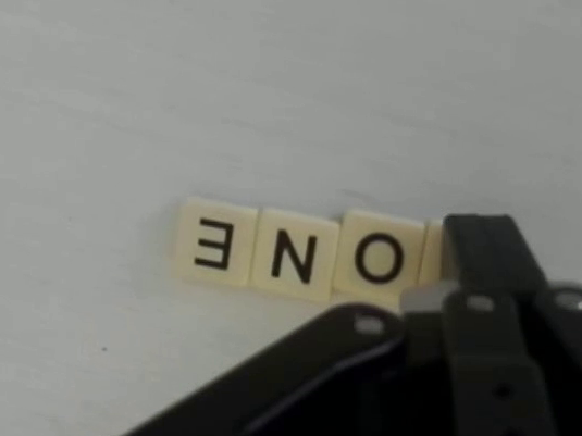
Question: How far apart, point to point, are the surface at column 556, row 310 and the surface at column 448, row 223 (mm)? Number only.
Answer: 42

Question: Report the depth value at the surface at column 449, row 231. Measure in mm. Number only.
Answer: 161

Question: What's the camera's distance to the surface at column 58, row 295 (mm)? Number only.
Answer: 203

